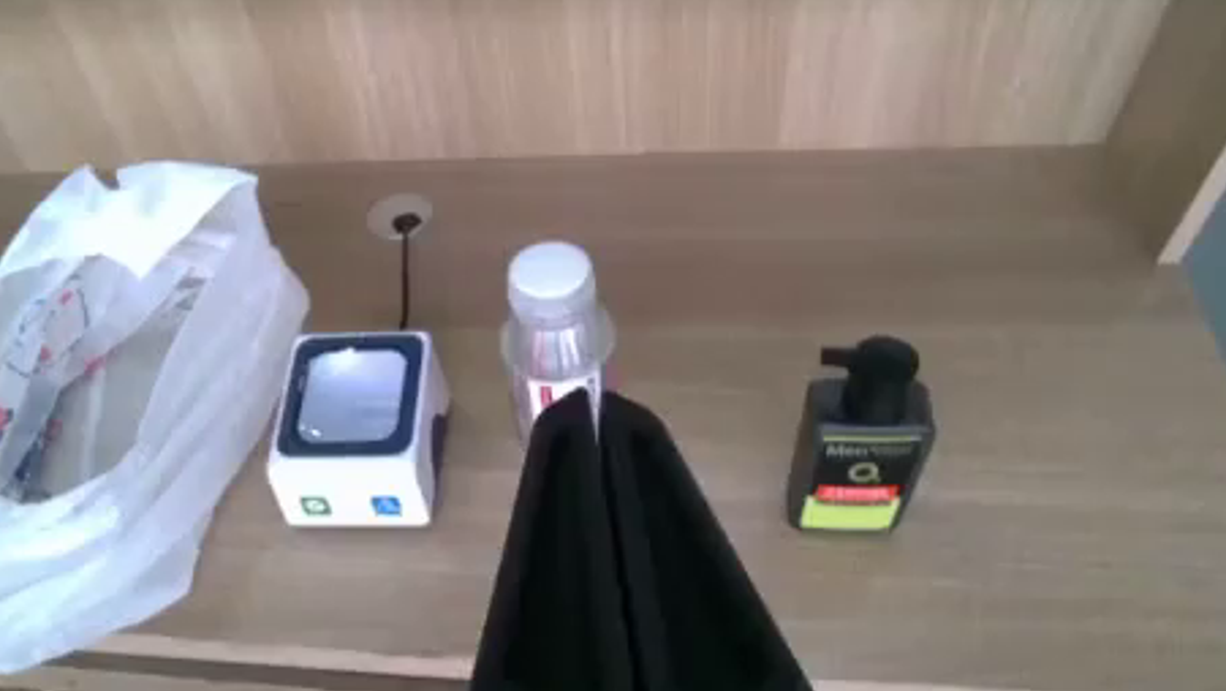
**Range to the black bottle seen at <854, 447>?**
46.2 centimetres

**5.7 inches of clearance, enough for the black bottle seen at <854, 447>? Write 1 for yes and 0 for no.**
1

